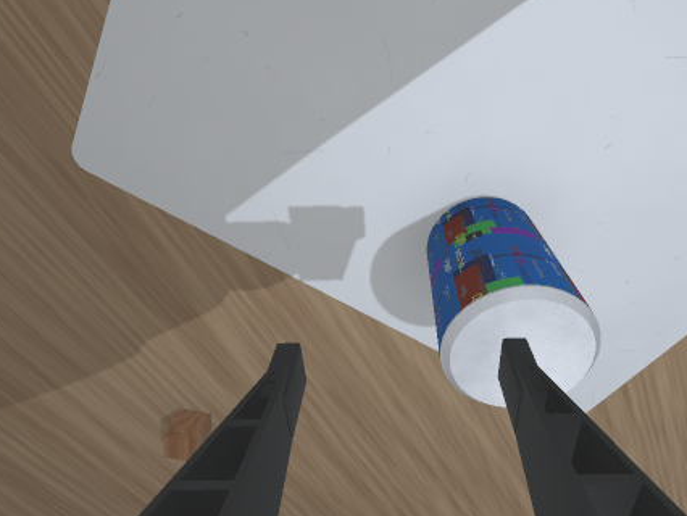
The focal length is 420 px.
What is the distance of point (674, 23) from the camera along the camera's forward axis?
20.0 centimetres

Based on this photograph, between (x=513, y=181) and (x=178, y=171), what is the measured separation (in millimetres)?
214

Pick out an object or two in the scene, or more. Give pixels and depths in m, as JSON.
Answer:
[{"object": "block", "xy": [186, 434], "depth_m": 0.374}, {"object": "can", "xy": [503, 299], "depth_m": 0.170}]

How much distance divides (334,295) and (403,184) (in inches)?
3.97

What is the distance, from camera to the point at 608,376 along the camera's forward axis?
324mm

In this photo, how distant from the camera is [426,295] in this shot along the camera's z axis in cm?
30.4

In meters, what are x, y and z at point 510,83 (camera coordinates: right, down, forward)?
(0.095, -0.100, 0.225)

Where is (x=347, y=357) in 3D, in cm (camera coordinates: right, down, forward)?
(0.5, 8.1, 34.3)

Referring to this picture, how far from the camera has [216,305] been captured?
1.084 ft

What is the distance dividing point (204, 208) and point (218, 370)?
5.84 inches

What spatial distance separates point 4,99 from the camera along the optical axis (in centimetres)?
26.9

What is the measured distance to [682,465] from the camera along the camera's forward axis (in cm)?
36.9

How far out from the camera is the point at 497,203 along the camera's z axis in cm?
24.6

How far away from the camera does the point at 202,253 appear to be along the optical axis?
0.308 m
